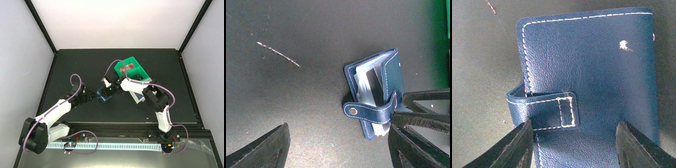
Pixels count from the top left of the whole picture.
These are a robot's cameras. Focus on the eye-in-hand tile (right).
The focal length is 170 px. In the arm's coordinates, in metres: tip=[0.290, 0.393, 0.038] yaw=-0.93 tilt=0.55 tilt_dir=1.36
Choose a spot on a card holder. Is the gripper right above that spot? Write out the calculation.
Card holder: pixel (590, 61)
Spot straight below the gripper: (575, 130)
Error right in the picture ≈ 0.008 m
Error up in the picture ≈ 0.038 m
Picture right, in the arm's axes = (cos(yaw), sin(yaw)) = (cos(-0.93), sin(-0.93)) = (0.598, -0.802)
Picture up, in the arm's axes = (-sin(yaw), cos(yaw)) = (0.802, 0.598)
Move = error right · picture right + error up · picture up = 0.008 · (0.598, -0.802) + 0.038 · (0.802, 0.598) = (0.035, 0.016) m
New position = tip + move = (0.290, 0.393) + (0.035, 0.016) = (0.325, 0.409) m
Length of the move = √(0.035² + 0.016²) = 0.038 m
Lined up (within 0.02 m)? 0.038 ≥ 0.02, so no
